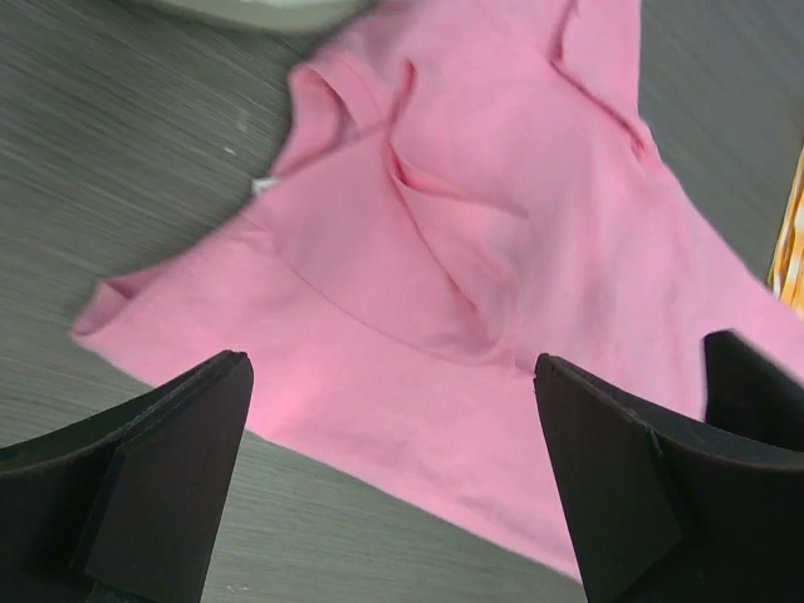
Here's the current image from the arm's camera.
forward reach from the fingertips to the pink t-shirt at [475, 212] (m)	0.169
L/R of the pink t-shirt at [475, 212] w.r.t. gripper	right
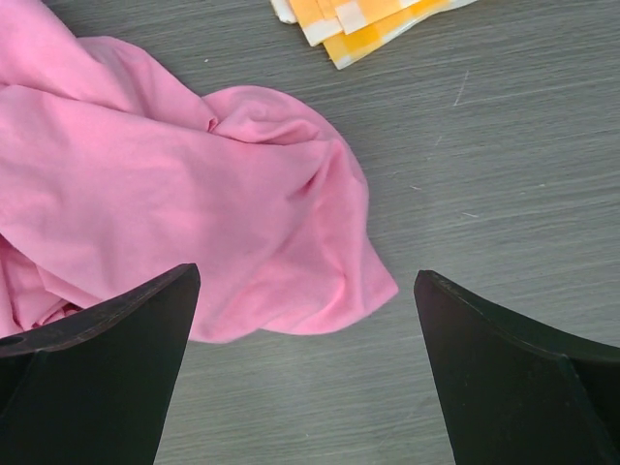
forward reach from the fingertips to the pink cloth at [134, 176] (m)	0.104
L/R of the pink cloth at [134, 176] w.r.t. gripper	left
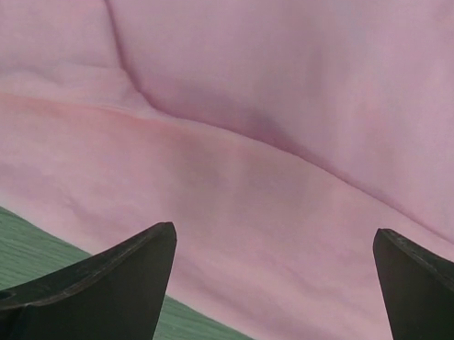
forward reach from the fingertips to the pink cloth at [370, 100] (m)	0.109
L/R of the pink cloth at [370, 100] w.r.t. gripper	right
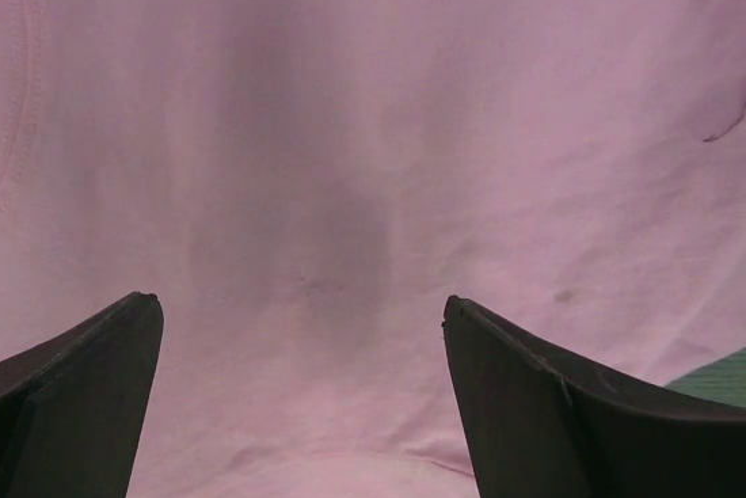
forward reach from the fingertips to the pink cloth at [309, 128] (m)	0.056
